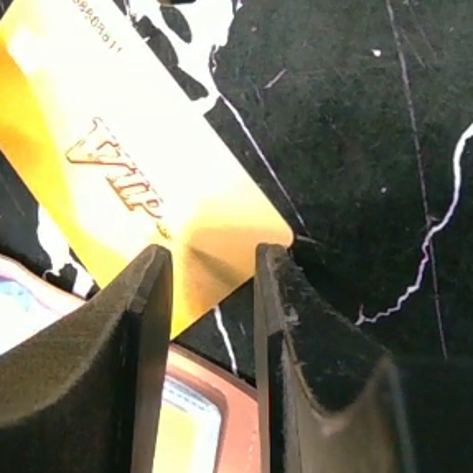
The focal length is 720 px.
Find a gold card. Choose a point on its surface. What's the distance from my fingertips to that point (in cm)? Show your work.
Where the fingertips would meet: pixel (209, 260), depth ~ 14.9 cm
Gold card: pixel (126, 167), depth ~ 16.6 cm
Forward = object depth - fingertip depth = 16.6 - 14.9 = 1.7 cm
Right of the fingertips ~ -2.0 cm
Down from the fingertips ~ -1.9 cm
Straight-line distance = sqrt(forward**2 + right**2 + down**2) = sqrt(1.7**2 + (-2.0)**2 + (-1.9)**2) = 3.2 cm
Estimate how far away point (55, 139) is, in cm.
17.6
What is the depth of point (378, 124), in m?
0.13
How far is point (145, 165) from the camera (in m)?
0.16
